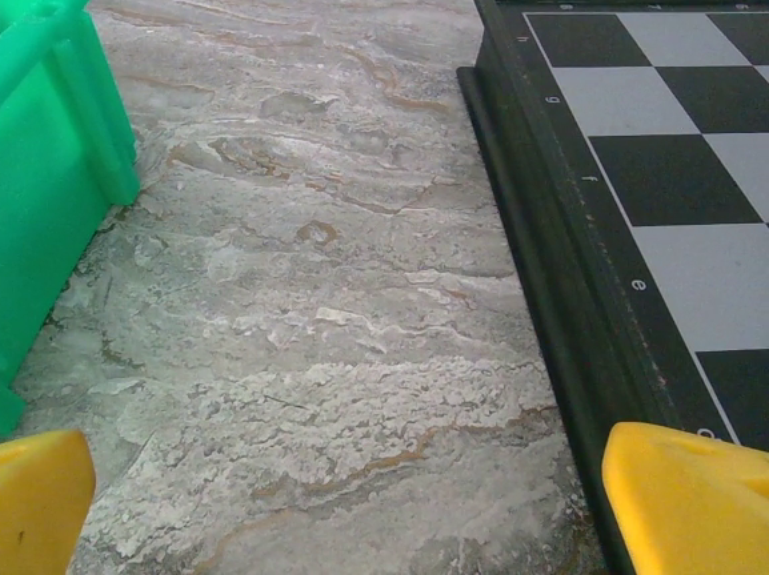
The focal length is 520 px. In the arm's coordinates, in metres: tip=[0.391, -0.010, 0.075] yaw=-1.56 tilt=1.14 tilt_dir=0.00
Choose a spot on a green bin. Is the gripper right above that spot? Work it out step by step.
Green bin: pixel (27, 141)
Going straight down, the gripper lands at: (345, 527)
Offset right in the image ≈ -0.086 m
Offset up in the image ≈ 0.082 m
Image right, in the arm's axes = (cos(yaw), sin(yaw)) = (cos(-1.56), sin(-1.56)) = (0.011, -1.000)
Image up, in the arm's axes = (-sin(yaw), cos(yaw)) = (1.000, 0.011)
Move = offset right × image right + offset up × image up = -0.086 × (0.011, -1.000) + 0.082 × (1.000, 0.011) = (0.081, 0.087) m
Target = tip + move = (0.391, -0.010) + (0.081, 0.087) = (0.472, 0.077) m
Length of the move = √(0.081² + 0.087²) = 0.119 m
Lined up (within 0.02 m)? 0.119 ≥ 0.02, so no
